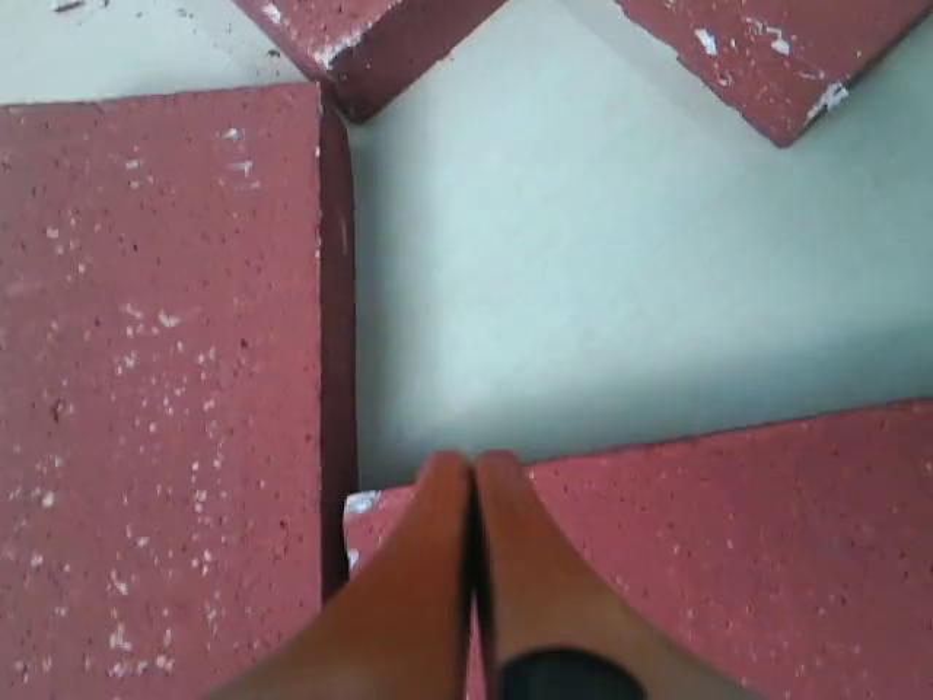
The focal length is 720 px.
### image from the wrist: is it up or down to get on the red brick at [371, 47]
Up

### Operator check: the red brick at [371, 47] left or right of TCP?
Left

### Along the approach direction, how far must the gripper still advance to reach the red brick at [371, 47] (millimeters)?
Approx. 169 millimetres

